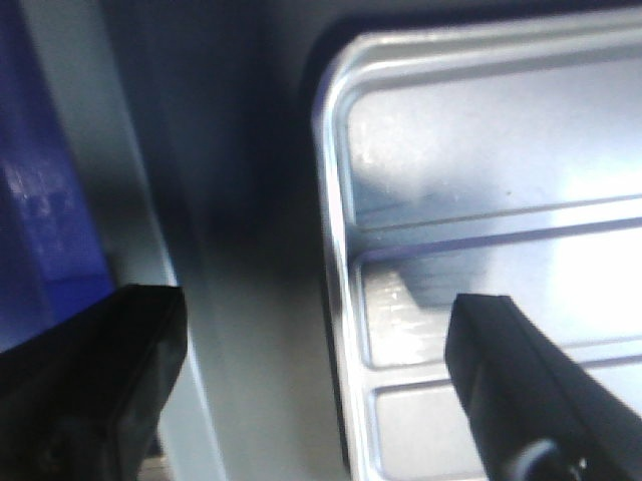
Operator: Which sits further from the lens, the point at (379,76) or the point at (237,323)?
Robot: point at (237,323)
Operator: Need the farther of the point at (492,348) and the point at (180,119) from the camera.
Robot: point at (180,119)
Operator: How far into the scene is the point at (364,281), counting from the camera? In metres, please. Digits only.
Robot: 0.135
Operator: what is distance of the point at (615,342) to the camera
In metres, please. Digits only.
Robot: 0.143
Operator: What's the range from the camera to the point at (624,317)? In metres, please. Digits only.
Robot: 0.140
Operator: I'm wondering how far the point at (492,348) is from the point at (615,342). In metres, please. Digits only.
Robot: 0.075
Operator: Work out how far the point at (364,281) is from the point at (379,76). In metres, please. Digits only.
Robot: 0.054
